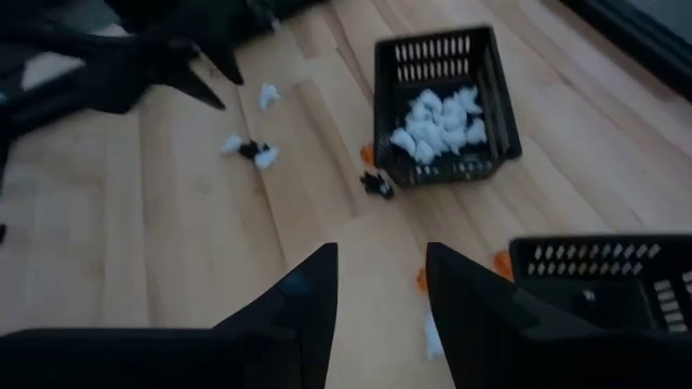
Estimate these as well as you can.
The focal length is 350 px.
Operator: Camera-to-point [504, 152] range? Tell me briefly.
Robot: Approximately 277 mm.
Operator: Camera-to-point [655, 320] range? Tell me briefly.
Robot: Approximately 237 mm.
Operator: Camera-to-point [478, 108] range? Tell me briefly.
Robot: Approximately 342 mm.
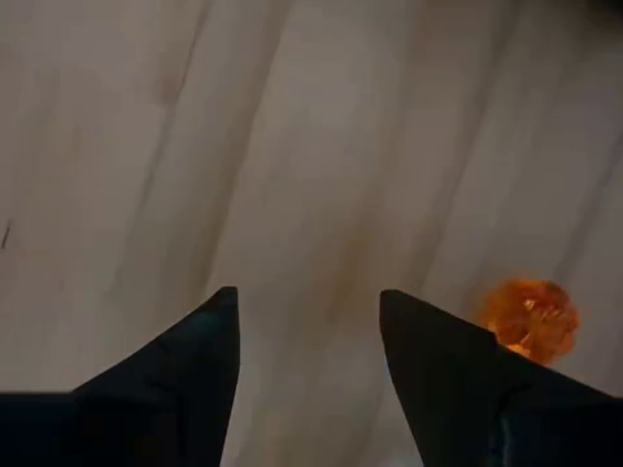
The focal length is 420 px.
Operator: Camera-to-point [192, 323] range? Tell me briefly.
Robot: Approximately 80 mm.
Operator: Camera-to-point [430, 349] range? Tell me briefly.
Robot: Approximately 83 mm.
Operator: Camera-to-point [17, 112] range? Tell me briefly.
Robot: Approximately 102 mm.
